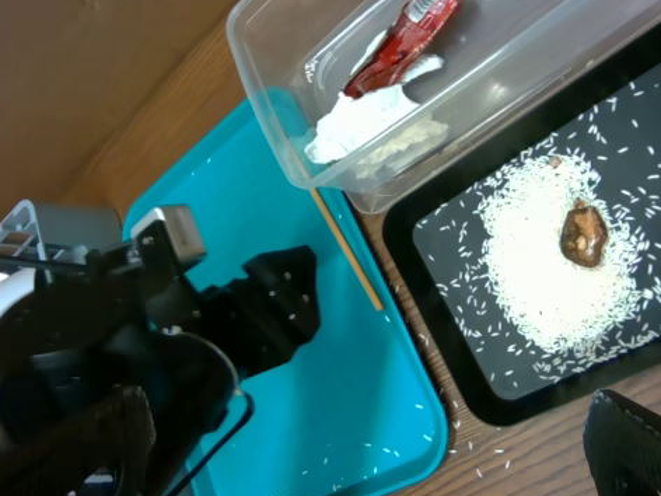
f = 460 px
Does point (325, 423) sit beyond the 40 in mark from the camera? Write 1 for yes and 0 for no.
0
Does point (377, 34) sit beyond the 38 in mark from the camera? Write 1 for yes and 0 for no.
0
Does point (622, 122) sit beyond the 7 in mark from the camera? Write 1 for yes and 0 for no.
1
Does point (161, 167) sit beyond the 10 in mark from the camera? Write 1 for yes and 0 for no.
1
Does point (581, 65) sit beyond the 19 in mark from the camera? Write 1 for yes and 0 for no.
0
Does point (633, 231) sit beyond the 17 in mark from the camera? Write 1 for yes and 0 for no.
0
